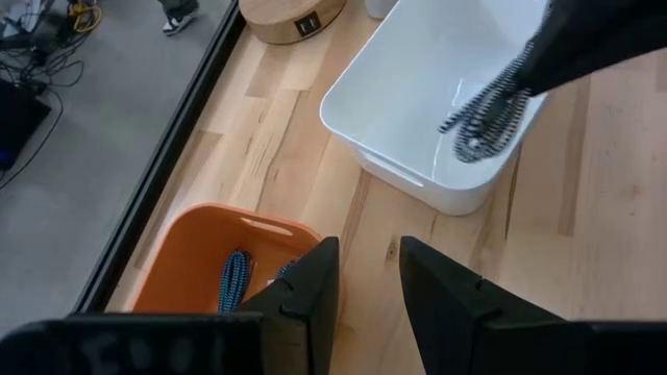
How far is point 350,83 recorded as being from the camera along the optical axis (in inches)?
10.96

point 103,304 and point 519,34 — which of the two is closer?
point 519,34

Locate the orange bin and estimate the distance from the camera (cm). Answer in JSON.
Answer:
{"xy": [199, 261], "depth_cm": 28.6}

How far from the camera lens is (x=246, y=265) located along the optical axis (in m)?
0.306

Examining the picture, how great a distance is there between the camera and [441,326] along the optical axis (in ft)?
0.236

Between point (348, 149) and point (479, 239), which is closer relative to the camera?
point (479, 239)

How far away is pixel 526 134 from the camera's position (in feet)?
0.936

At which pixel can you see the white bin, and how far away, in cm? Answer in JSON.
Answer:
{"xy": [417, 95], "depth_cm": 32.6}

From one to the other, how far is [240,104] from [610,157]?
0.368m

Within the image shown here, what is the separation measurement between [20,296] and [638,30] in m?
2.308

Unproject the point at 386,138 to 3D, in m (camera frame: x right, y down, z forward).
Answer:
(0.047, -0.050, 0.322)

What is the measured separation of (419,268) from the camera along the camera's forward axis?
0.083 m

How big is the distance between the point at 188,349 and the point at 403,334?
0.823 ft

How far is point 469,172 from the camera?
286mm

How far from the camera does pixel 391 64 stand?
307 mm

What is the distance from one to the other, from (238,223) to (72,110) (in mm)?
2451

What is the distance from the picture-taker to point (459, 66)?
12.71 inches

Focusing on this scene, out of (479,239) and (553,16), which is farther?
(479,239)

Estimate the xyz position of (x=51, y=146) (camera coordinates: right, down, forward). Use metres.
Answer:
(-1.718, -0.267, 2.011)

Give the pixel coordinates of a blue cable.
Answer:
(235, 275)
